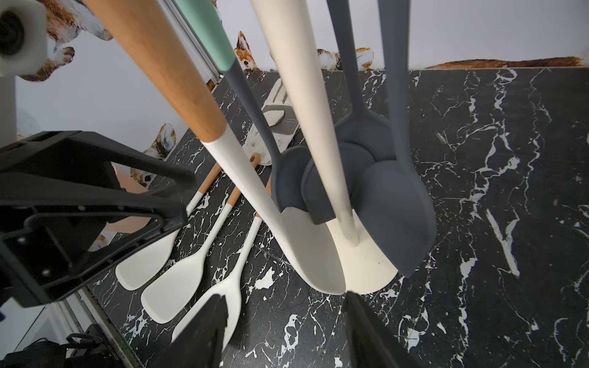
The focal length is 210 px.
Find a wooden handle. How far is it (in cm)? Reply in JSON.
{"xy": [133, 19], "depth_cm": 5.4}
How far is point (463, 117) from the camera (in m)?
0.351
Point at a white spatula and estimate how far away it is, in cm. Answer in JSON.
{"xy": [166, 295], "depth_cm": 37.1}
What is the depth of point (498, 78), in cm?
36.0
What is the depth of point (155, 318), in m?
0.345
